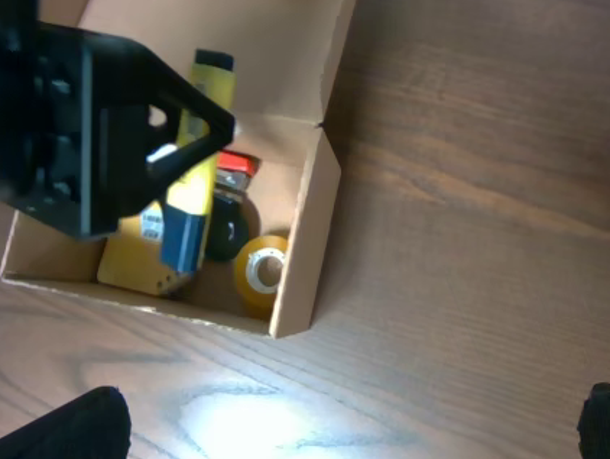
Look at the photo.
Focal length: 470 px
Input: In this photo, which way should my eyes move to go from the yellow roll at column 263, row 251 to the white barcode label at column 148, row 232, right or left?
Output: left
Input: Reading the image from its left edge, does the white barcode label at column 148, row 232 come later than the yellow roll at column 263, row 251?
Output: no
